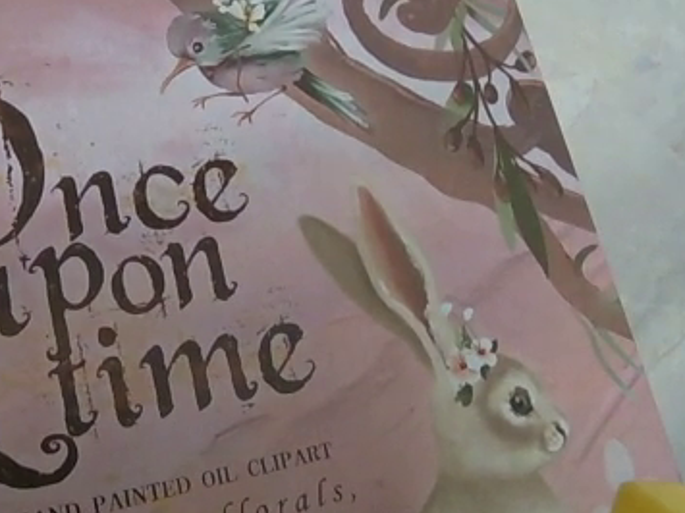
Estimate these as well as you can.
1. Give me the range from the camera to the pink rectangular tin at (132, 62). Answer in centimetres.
Estimated at 11.6 centimetres.
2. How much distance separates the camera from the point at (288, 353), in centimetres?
It's about 11.3 centimetres away.
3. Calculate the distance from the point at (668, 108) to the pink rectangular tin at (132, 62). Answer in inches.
Estimated: 9.1 inches.
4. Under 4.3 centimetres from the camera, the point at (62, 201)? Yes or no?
no
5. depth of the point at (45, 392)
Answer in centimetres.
It's roughly 9.8 centimetres from the lens.
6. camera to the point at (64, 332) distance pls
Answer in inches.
4.0 inches or so.
